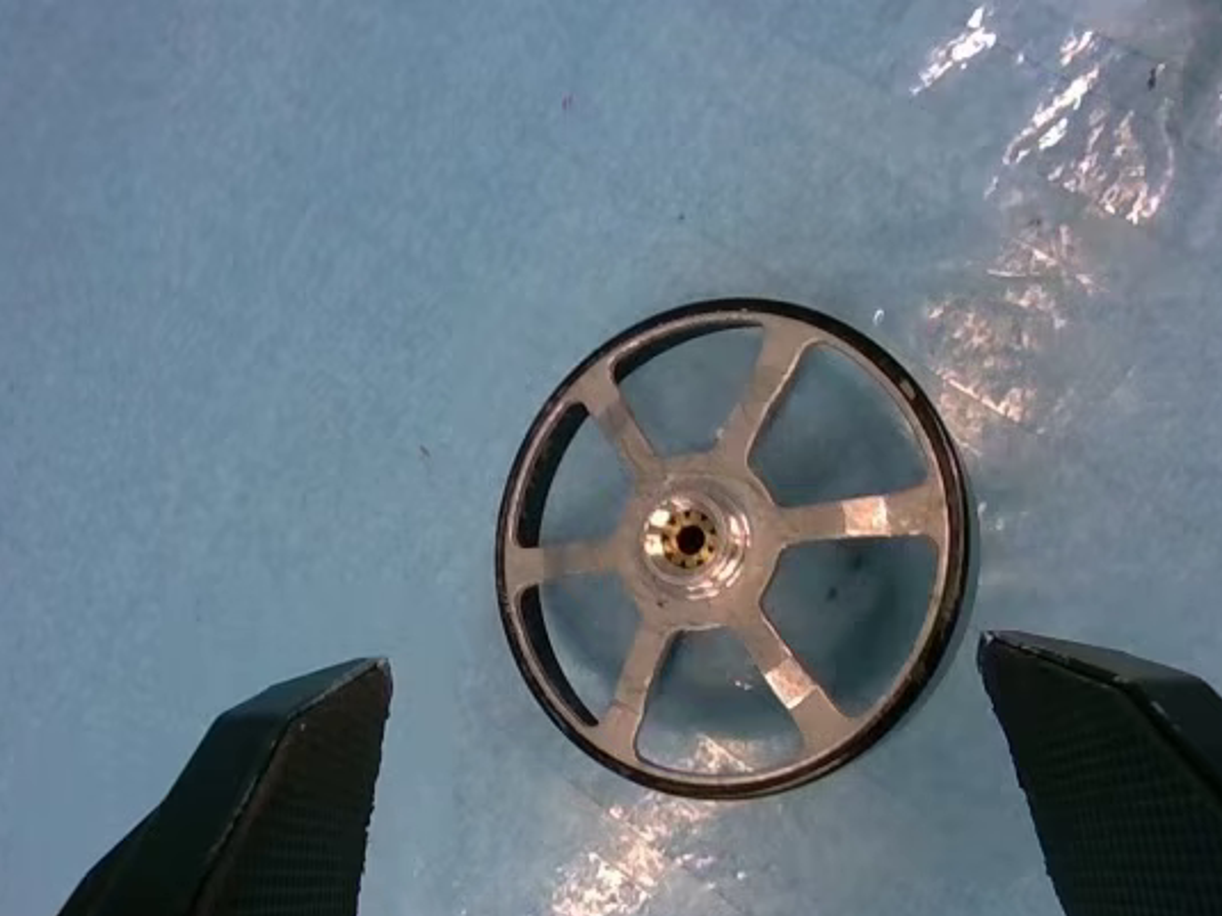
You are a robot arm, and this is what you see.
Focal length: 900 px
Question: If I'm looking through this camera, how far away is the round plate at pixel column 702, row 535?
Answer: 151 millimeters

Question: The round plate at pixel column 702, row 535: how wide?
Answer: 82 millimeters

